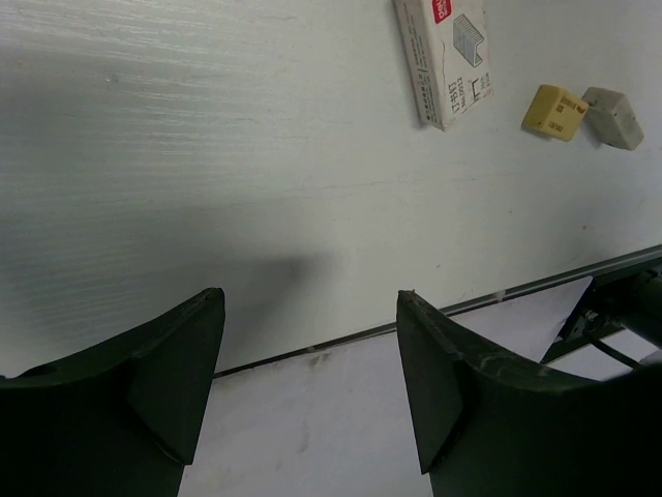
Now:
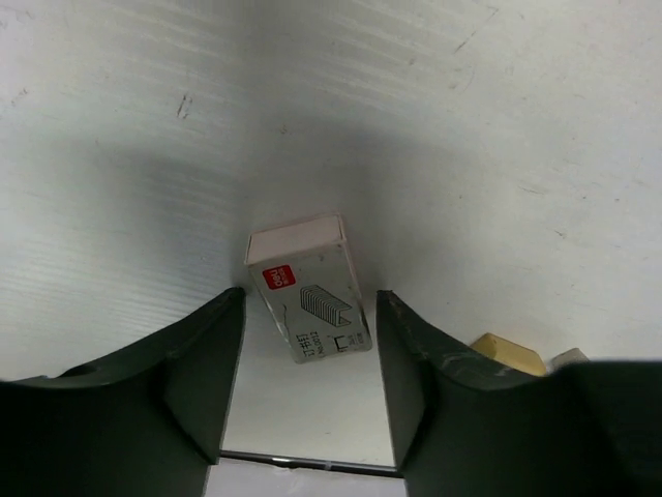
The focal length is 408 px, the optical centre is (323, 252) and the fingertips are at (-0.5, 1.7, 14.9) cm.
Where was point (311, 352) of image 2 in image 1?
[457, 107]
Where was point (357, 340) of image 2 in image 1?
[486, 82]
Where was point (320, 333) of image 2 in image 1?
[463, 79]
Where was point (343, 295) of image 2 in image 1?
[479, 24]
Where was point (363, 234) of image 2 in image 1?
out of view
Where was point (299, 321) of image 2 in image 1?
[451, 65]
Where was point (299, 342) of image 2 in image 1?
[450, 94]
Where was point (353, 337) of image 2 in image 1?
[483, 79]
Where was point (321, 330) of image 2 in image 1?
[464, 75]
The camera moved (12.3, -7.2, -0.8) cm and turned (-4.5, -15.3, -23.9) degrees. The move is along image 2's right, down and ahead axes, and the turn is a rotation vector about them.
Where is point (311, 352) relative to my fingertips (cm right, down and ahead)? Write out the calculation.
Match in image 1: (457, 107)
Lens distortion: small
Without the rotation = (457, 107) rotated by (4.5, 15.3, 23.9) degrees = (664, 150)
Shift in x = 664 − 311 = 353 px
Pixels from centre = 664 − 323 = 341 px
Depth = (focal length × move right − pixels from centre × move ahead) / shift = (408 × 12.3 − 341 × (-0.8)) / 353 = (5018.4 − (-272.8)) / 353 = 5291.2 / 353 = 15.0 cm
Right of the camera = (x − centre x) × depth / focal length = (311 − 323) × 15.0 / 408 = -0.4 cm
Down from the camera = (y − centre y) × depth / focal length = (352 − 252) × 15.0 / 408 = 3.7 cm
Offset = (right, down, depth) − fingertips = (-0.4, 3.7, 15.0) − (-0.5, 1.7, 14.9) = (0.1, 2.0, 0.1) cm
Is that point where the fingertips would close? maybe
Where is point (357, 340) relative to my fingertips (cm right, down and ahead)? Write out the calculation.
Match in image 1: (486, 82)
Lens distortion: small
Without the rotation = (486, 82) rotated by (4.5, 15.3, 23.9) degrees = (718, 133)
Shift in x = 718 − 357 = 361 px
Pixels from centre = 718 − 323 = 395 px
Depth = (focal length × move right − pixels from centre × move ahead) / shift = (408 × 12.3 − 395 × (-0.8)) / 361 = (5018.4 − (-316)) / 361 = 5334.4 / 361 = 14.8 cm
Right of the camera = (x − centre x) × depth / focal length = (357 − 323) × 14.8 / 408 = 1.2 cm
Down from the camera = (y − centre y) × depth / focal length = (340 − 252) × 14.8 / 408 = 3.2 cm
Offset = (right, down, depth) − fingertips = (1.2, 3.2, 14.8) − (-0.5, 1.7, 14.9) = (1.7, 1.5, -0.1) cm
Is that point where the fingertips would close? yes
